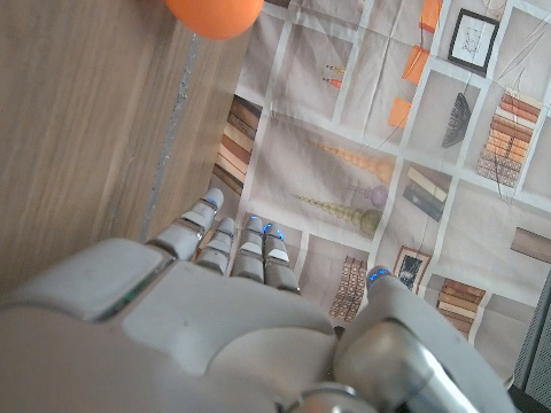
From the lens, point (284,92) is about 53.7 cm away.
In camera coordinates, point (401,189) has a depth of 55.5 cm.
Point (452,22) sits 53.7 cm from the camera.
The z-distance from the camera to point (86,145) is 15.6 cm.
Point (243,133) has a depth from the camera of 53.6 cm.
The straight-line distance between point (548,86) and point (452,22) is 25.8 cm.
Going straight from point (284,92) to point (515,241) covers 61.3 cm.
